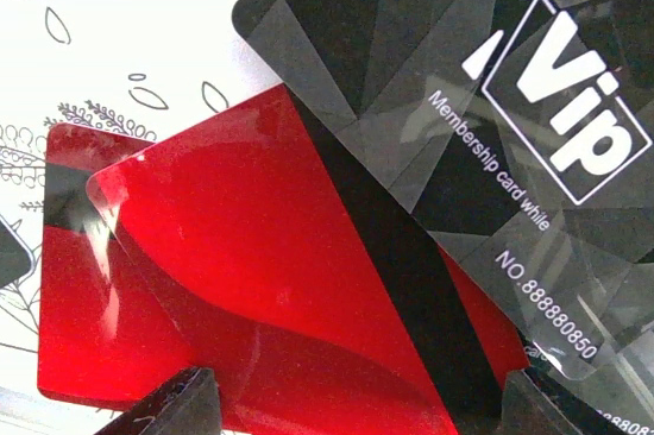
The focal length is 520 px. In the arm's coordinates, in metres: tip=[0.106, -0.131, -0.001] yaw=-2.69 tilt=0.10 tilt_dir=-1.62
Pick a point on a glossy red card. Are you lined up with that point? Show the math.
Glossy red card: pixel (359, 347)
Going straight down, the gripper lands at: (362, 394)
Gap right in the picture ≈ -0.001 m
Gap up in the picture ≈ 0.010 m
Picture right, in the arm's axes = (cos(yaw), sin(yaw)) = (cos(-2.69), sin(-2.69)) = (-0.900, -0.436)
Picture up, in the arm's axes = (-sin(yaw), cos(yaw)) = (0.436, -0.900)
Move = gap right × picture right + gap up × picture up = -0.001 × (-0.900, -0.436) + 0.010 × (0.436, -0.900) = (0.005, -0.009) m
Target = tip + move = (0.106, -0.131) + (0.005, -0.009) = (0.111, -0.140) m
Length of the move = √(0.005² + (-0.009)²) = 0.010 m
Lined up (within 0.02 m)? 0.010 < 0.02, so yes
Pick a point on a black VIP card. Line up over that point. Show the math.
Black VIP card: pixel (492, 76)
Going straight down, the gripper lands at: (362, 394)
Gap right in the picture ≈ 0.019 m
Gap up in the picture ≈ 0.056 m
Picture right, in the arm's axes = (cos(yaw), sin(yaw)) = (cos(-2.69), sin(-2.69)) = (-0.900, -0.436)
Picture up, in the arm's axes = (-sin(yaw), cos(yaw)) = (0.436, -0.900)
Move = gap right × picture right + gap up × picture up = 0.019 × (-0.900, -0.436) + 0.056 × (0.436, -0.900) = (0.007, -0.059) m
Target = tip + move = (0.106, -0.131) + (0.007, -0.059) = (0.113, -0.190) m
Length of the move = √(0.007² + (-0.059)²) = 0.059 m
Lined up to begin with (within 0.02 m)? 0.059 ≥ 0.02, so no
